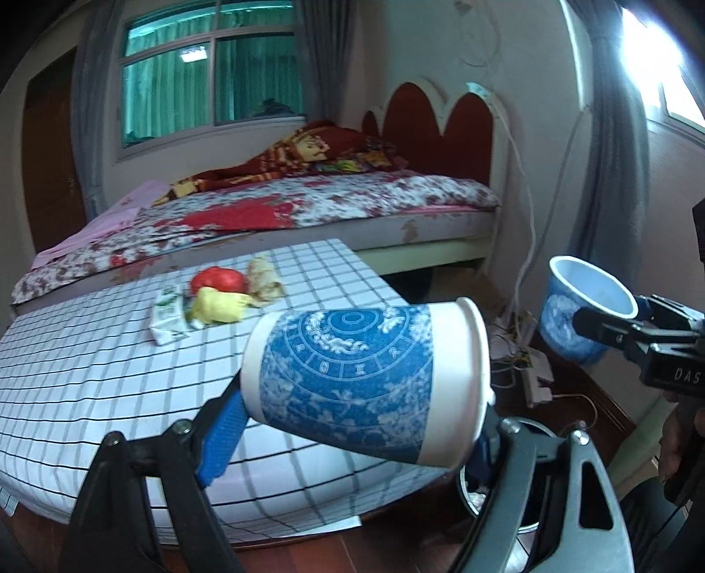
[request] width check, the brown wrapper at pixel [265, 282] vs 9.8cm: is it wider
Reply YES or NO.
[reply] NO
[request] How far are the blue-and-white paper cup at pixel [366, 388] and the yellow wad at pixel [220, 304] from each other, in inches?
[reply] 13.2in
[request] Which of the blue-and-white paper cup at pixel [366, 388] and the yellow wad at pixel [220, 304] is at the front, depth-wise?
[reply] The blue-and-white paper cup
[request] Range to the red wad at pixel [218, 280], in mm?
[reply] 418mm
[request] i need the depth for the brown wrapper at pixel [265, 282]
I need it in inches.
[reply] 16.2in
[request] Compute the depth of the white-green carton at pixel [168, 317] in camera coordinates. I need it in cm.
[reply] 33.0cm
